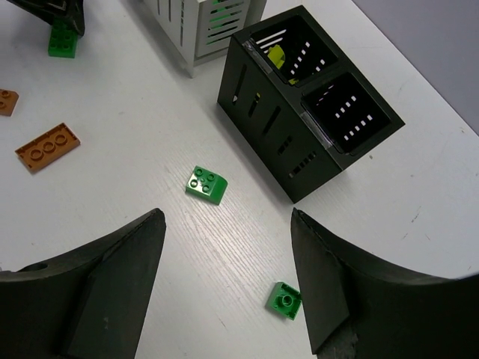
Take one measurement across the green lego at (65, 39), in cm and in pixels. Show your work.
Physical size ≈ 3.5 cm
Edge pixels: (50, 37), (76, 41)
Size in the image = √((76 - 50)² + (41 - 37)²) = 26 px
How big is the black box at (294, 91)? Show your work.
Physical size ≈ 18.5 cm
Edge pixels: (247, 28), (350, 164)
Size in the image = √((350 - 247)² + (164 - 28)²) = 171 px
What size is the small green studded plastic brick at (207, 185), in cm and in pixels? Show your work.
Physical size ≈ 4.7 cm
Edge pixels: (190, 178), (223, 192)
Size in the image = √((223 - 190)² + (192 - 178)²) = 36 px
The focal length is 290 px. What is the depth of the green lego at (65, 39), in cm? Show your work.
Depth = focal length · physical size / size in the image = 290 · 3.5 / 26 = 39.0 cm
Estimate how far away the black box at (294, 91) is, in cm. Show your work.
Depth = focal length · physical size / size in the image = 290 · 18.5 / 171 = 31.4 cm
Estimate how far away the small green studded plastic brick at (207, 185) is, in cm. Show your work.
Depth = focal length · physical size / size in the image = 290 · 4.7 / 36 = 37.9 cm
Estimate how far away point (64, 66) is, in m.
0.403
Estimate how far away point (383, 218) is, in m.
0.427
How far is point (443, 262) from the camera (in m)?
0.424
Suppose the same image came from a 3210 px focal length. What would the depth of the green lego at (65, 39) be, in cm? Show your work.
Depth = focal length · physical size / size in the image = 3210 · 3.5 / 26 = 432.1 cm
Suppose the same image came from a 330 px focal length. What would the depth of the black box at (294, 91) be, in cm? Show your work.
Depth = focal length · physical size / size in the image = 330 · 18.5 / 171 = 35.7 cm
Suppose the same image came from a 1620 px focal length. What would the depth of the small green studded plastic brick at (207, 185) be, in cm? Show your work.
Depth = focal length · physical size / size in the image = 1620 · 4.7 / 36 = 211.5 cm
